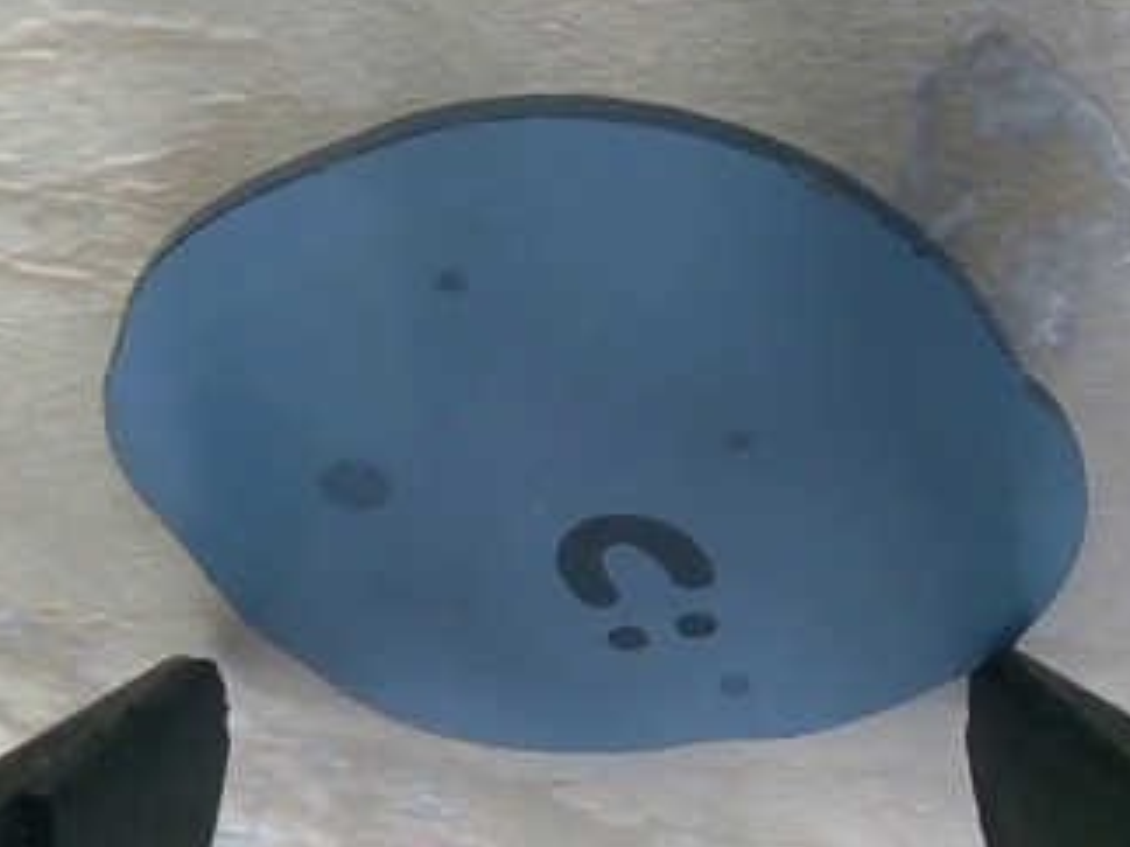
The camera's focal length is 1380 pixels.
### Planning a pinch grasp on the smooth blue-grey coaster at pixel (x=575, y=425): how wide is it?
about 3.4 inches

